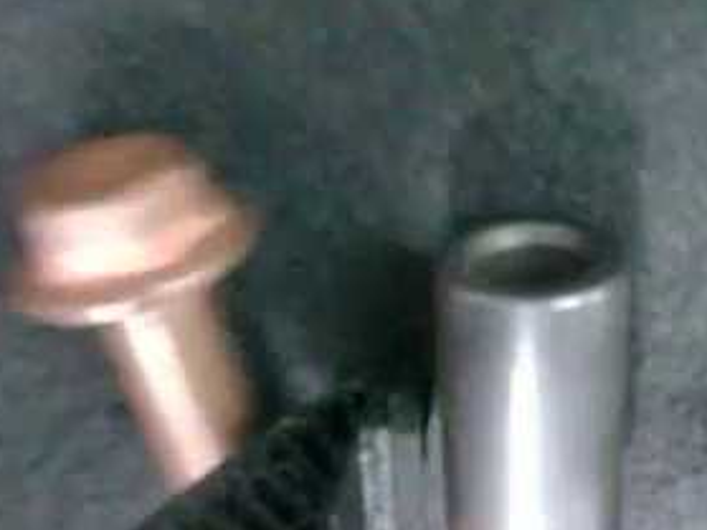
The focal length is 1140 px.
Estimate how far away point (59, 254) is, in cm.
10.4
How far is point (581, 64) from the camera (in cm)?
10.0
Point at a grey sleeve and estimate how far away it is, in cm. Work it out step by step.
Pixel: (533, 412)
Endpoints: (439, 415), (624, 415)
Size in the image = 624 - 439 = 185 px
Real size ≈ 1.8 cm
Depth = focal length · real size / size in the image = 1140 · 1.8 / 185 = 11.1 cm
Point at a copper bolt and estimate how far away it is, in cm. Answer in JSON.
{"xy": [143, 259], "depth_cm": 10.5}
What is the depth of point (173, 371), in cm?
11.2
